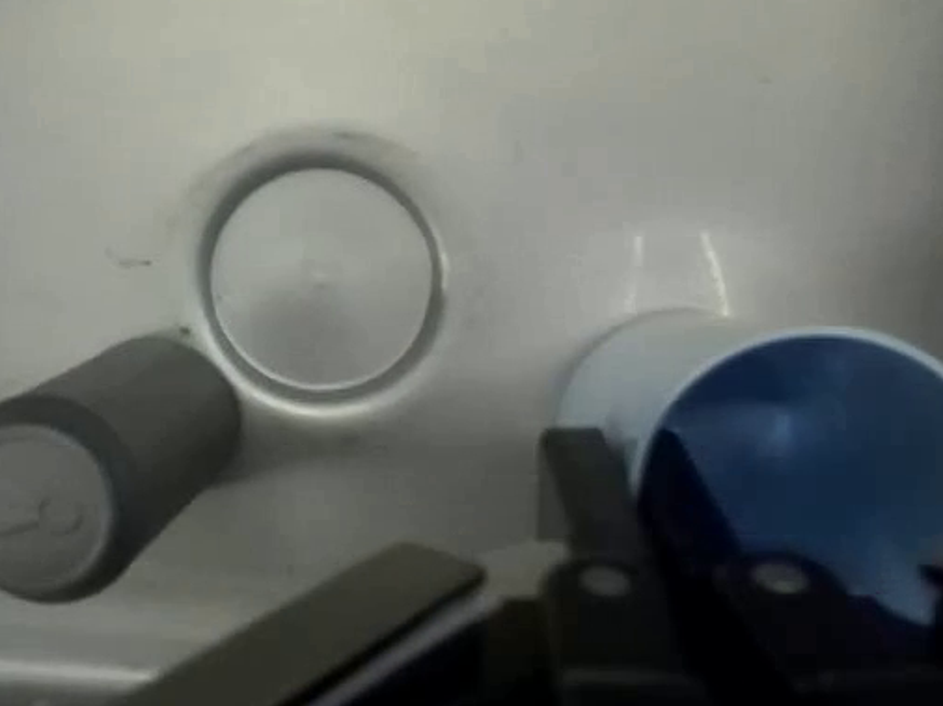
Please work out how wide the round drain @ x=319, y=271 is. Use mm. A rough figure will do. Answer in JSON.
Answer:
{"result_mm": 39}
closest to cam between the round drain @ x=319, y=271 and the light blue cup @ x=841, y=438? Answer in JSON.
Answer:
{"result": "light blue cup"}
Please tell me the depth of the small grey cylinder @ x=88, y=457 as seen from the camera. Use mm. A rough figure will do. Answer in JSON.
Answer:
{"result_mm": 171}
